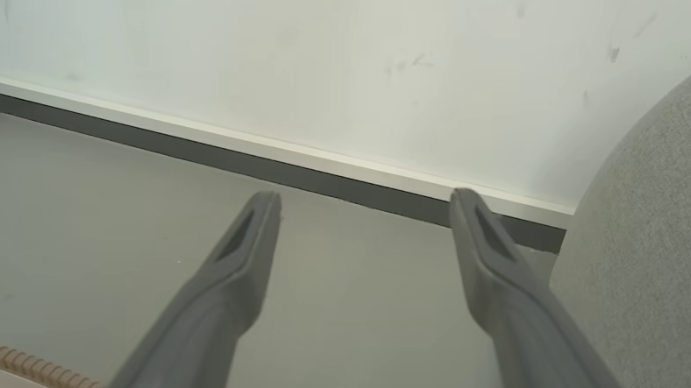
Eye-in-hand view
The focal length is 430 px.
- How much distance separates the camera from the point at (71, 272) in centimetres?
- Roughly 49.0 cm.
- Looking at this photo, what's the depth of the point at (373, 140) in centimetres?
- Roughly 51.1 cm.
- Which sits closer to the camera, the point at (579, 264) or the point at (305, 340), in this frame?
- The point at (579, 264).
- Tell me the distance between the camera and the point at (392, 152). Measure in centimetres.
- Roughly 51.2 cm.
